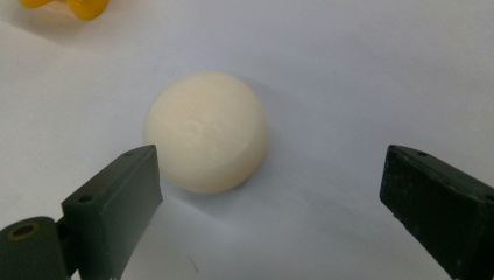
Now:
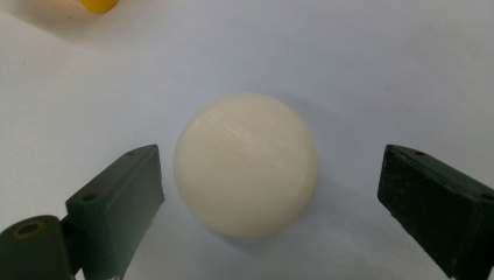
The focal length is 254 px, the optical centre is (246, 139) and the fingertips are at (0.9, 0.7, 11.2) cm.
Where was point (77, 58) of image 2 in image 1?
[66, 58]
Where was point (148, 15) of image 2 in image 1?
[131, 20]
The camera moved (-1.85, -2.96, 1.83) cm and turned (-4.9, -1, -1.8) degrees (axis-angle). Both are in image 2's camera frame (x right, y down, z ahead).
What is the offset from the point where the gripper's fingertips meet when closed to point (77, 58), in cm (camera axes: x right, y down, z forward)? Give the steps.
Match in image 1: (66, 58)
Lens distortion: small
Corrected for the turn = (66, 58) rotated by (4.9, 1, 1.8) degrees = (70, 29)
Disparity in y = 29 - 58 = -29 px
Pixels from centre = 29 - 139 = -110 px
Depth = (focal length × move down - pixels from centre × move ahead) / disparity = (254 × (-2.96) - (-110) × 1.83) / (-29) = (-751.84 - (-201.3)) / (-29) = -550.54 / (-29) = 19.0 cm
Right of the camera ≈ -12.8 cm
Down from the camera ≈ -6.1 cm
From the fingertips = (right, down, depth) - fingertips = (-12.8, -6.1, 19.0) - (0.9, 0.7, 11.2) = (-13.7, -6.8, 7.8) cm
Would closing now pinch that exact spot? no
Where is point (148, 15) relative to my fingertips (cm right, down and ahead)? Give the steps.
Match in image 1: (131, 20)
Lens distortion: small
Corrected for the turn = (131, 20) rotated by (4.9, 1, 1.8) degrees = (135, -10)
Disparity in y = -10 - 15 = -25 px
Pixels from centre = -10 - 139 = -149 px
Depth = (focal length × move down - pixels from centre × move ahead) / disparity = (254 × (-2.96) - (-149) × 1.83) / (-25) = (-751.84 - (-272.67)) / (-25) = -479.17 / (-25) = 19.2 cm
Right of the camera = (x - centre x) × depth / focal length = (148 - 246) × 19.2 / 254 = -7.4 cm
Down from the camera = (y - centre y) × depth / focal length = (15 - 139) × 19.2 / 254 = -9.4 cm
From the fingertips = (right, down, depth) - fingertips = (-7.4, -9.4, 19.2) - (0.9, 0.7, 11.2) = (-8.3, -10.1, 8.0) cm
Would closing now pinch that exact spot? no
